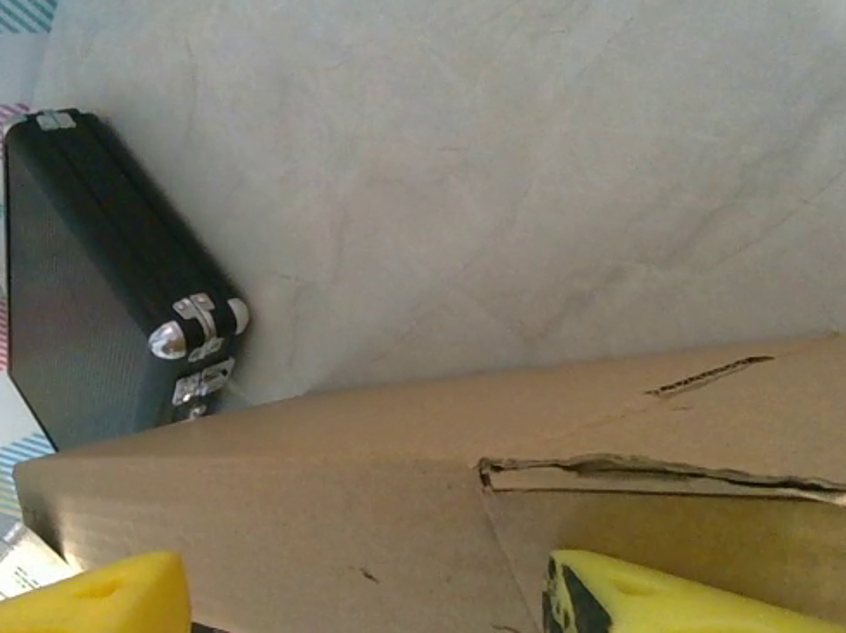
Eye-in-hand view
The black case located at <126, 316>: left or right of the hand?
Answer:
The black case? left.
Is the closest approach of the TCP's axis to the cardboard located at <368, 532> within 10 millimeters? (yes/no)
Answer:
no
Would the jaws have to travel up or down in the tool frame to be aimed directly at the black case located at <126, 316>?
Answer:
For pointing at the black case located at <126, 316>, the required vertical shift in the end effector's frame is down.
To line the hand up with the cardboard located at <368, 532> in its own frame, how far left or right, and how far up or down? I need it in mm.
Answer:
To line the gripper up with the cardboard located at <368, 532> in its own frame, it should move 1 millimeter right and 25 millimeters down.
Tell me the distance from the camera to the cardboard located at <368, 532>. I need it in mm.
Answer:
The cardboard located at <368, 532> sits about 138 millimeters away.
